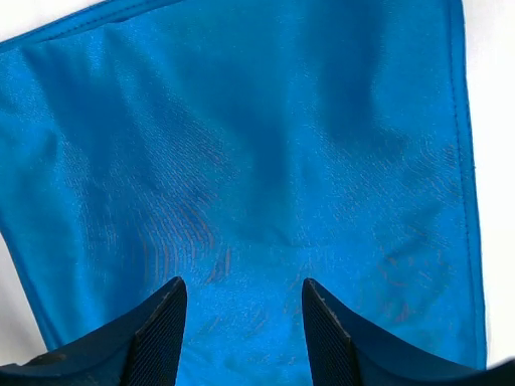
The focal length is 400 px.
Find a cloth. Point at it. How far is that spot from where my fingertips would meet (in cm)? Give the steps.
Where the fingertips would meet: pixel (241, 288), depth ≈ 14.9 cm
Cloth: pixel (247, 181), depth ≈ 20.1 cm
Ahead = object depth - fingertip depth = 20.1 - 14.9 = 5.2 cm
Right of the fingertips ≈ 0.2 cm
Down from the fingertips ≈ -4.8 cm
Total distance = √(ahead² + right² + down²) = √(5.2² + 0.2² + (-4.8)²) = 7.1 cm
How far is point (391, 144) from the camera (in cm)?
18.4
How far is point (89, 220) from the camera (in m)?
0.222
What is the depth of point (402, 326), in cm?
21.7
